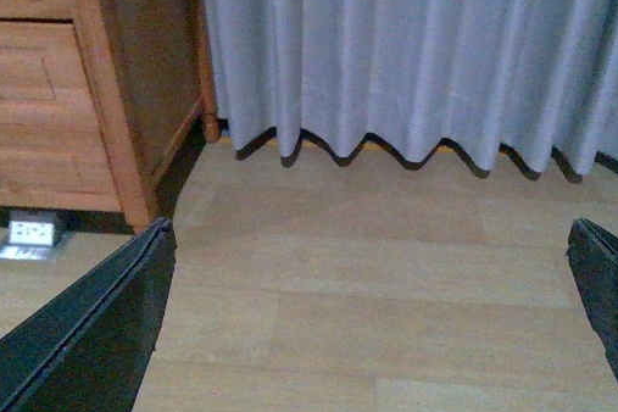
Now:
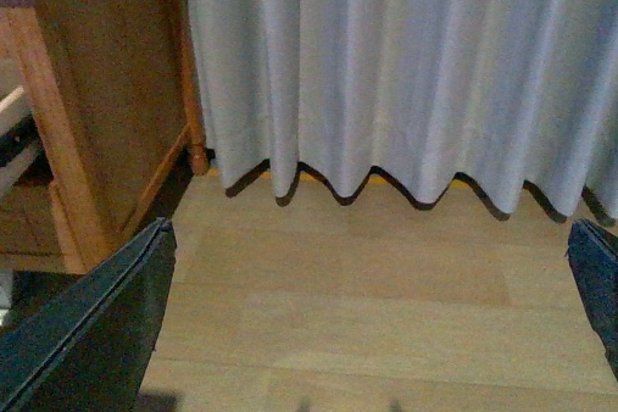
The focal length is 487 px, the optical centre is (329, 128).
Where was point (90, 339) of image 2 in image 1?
on the gripper
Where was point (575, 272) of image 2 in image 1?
on the gripper
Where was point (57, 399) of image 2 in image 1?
on the gripper
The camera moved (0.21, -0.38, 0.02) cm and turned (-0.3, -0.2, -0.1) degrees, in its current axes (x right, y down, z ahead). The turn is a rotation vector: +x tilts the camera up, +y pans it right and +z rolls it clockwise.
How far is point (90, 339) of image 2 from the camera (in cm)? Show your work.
Match in image 1: it moves with the camera, so can't triangulate
Depth ≈ 7.1 cm
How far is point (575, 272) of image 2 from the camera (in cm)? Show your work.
Match in image 1: it moves with the camera, so can't triangulate
Depth ≈ 9.8 cm
